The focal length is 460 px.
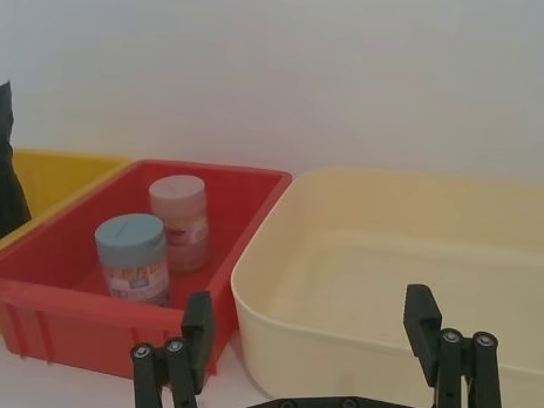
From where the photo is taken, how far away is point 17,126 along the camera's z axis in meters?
0.641

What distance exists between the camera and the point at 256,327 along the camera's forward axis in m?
0.274

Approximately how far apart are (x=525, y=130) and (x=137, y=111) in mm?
447

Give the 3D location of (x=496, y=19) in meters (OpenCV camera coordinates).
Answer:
(0.210, -0.173, 0.418)

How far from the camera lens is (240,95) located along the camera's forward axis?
544 mm

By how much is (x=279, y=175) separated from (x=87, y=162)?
0.754 feet

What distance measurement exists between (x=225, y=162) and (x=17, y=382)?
33.2cm

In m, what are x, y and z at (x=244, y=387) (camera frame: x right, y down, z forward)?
(-0.019, 0.127, 0.320)

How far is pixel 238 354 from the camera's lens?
13.57 inches

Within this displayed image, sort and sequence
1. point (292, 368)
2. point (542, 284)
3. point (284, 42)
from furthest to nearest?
point (284, 42) → point (542, 284) → point (292, 368)

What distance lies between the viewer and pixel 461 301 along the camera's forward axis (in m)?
0.385

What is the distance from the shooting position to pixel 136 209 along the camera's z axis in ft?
1.653

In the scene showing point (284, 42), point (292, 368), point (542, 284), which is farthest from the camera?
point (284, 42)

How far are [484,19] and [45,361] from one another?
0.476 meters

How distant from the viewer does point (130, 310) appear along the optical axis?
292 mm

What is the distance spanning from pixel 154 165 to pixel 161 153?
0.287ft

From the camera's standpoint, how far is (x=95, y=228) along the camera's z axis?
17.35 inches

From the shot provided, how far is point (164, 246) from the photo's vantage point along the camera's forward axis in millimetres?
356

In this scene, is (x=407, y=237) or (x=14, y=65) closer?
(x=407, y=237)

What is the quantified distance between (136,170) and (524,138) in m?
0.407

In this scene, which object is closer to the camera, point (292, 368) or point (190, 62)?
point (292, 368)

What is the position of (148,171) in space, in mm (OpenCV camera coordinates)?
(-137, -36, 517)

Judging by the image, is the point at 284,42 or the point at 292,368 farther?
the point at 284,42
